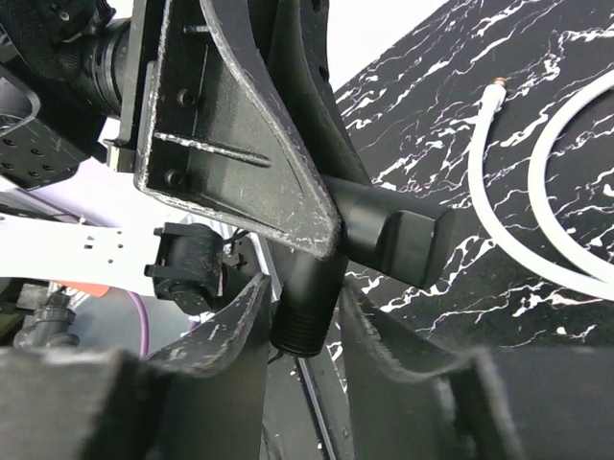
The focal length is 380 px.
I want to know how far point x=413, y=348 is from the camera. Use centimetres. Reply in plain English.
From where the picture was taken, point x=413, y=348 is about 7.7cm away.
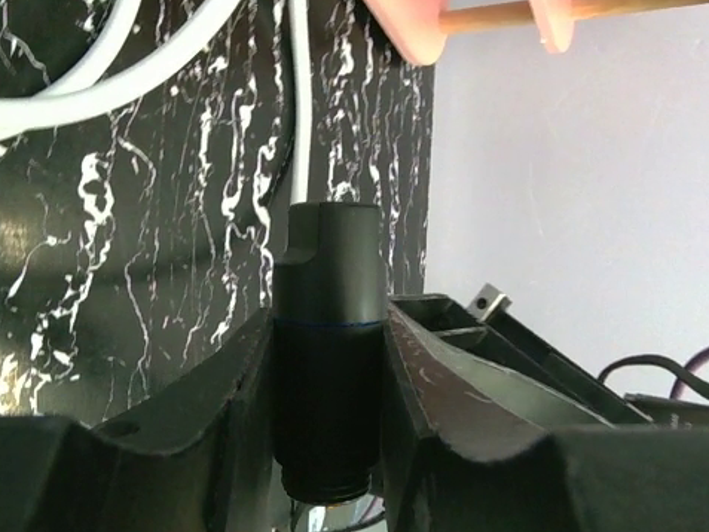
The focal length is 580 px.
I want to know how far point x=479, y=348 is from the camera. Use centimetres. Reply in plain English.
From where the picture was taken, point x=479, y=348 is about 25.6cm away.
